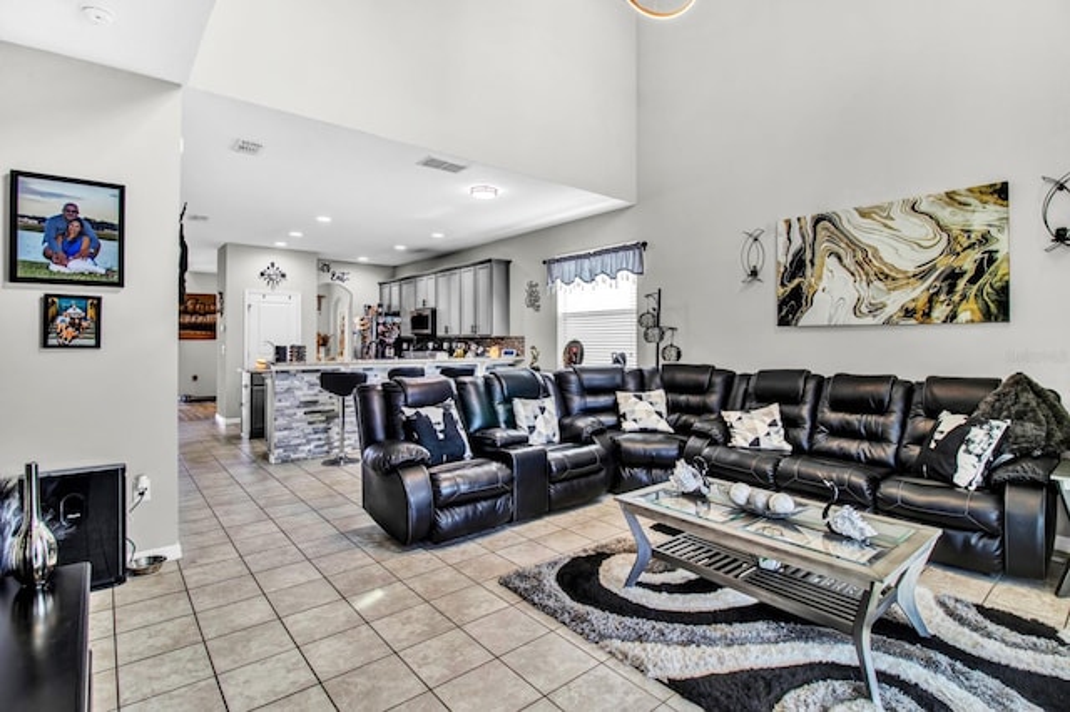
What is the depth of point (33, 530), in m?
1.690
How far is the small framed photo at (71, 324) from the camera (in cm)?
299.6
